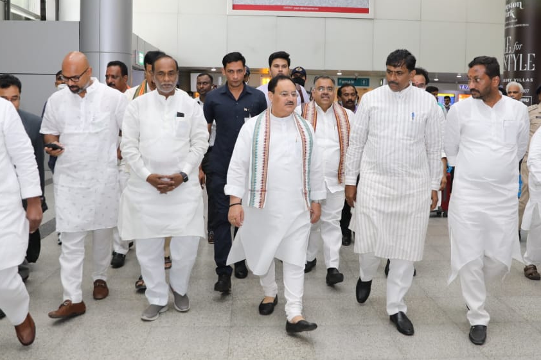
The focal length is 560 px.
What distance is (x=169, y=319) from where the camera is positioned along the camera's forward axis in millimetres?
3937

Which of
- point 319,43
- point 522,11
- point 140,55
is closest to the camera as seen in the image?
point 522,11

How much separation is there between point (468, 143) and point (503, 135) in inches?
8.9

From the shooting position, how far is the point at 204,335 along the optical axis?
3628 mm

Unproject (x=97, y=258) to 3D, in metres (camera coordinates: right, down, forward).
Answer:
(-1.31, 0.60, 4.33)

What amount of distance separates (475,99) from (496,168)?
495 millimetres

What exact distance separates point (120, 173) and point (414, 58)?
252cm

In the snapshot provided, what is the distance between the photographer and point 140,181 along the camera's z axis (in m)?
3.92

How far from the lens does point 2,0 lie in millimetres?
12621

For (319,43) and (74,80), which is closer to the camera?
(74,80)

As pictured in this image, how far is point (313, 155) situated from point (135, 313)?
1683 millimetres

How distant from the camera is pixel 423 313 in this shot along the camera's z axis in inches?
161

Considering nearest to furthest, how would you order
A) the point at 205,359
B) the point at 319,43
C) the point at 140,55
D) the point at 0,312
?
the point at 205,359 < the point at 0,312 < the point at 140,55 < the point at 319,43

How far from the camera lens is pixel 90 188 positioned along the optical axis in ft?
13.0

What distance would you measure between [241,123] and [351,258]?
2.01 meters

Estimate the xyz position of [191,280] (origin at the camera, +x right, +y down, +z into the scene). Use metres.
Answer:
(-0.67, 0.86, 4.88)

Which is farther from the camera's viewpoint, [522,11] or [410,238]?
[522,11]

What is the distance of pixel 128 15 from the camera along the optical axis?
408 inches

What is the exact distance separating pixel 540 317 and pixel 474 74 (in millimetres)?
1810

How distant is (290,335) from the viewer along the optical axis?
3.63 meters

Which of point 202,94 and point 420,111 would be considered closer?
point 420,111

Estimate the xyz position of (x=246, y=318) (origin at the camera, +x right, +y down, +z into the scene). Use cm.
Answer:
(-17, 96, 396)

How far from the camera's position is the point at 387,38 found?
15.2 m
